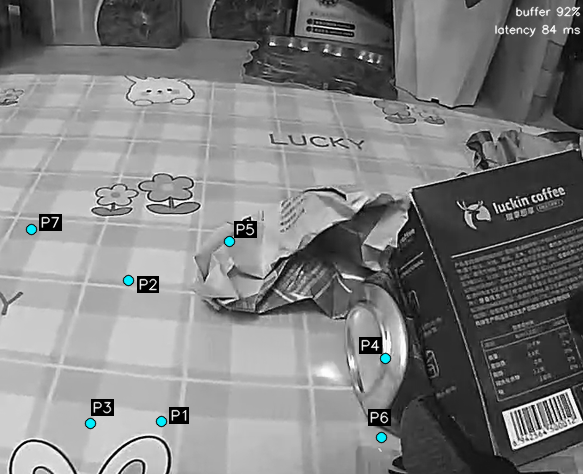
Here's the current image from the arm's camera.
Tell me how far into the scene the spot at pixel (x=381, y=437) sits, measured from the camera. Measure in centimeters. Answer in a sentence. That's 25.1 centimetres.
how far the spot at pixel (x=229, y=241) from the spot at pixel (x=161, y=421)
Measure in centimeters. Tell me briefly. Best guess: 11.4 centimetres.
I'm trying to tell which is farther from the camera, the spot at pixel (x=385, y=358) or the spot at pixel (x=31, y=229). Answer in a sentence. The spot at pixel (x=31, y=229) sits farther back.
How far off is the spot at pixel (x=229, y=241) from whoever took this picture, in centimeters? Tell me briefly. Roughly 30.8 centimetres.
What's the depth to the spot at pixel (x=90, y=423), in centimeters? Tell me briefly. Somewhere near 22.7 centimetres.
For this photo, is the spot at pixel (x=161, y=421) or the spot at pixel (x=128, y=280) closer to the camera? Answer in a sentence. The spot at pixel (x=161, y=421) is closer to the camera.
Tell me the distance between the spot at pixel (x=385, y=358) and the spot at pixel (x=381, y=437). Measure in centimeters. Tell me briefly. Roughly 4.1 centimetres.
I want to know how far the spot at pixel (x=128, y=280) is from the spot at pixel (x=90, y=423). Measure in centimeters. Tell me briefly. About 10.2 centimetres, straight-line.
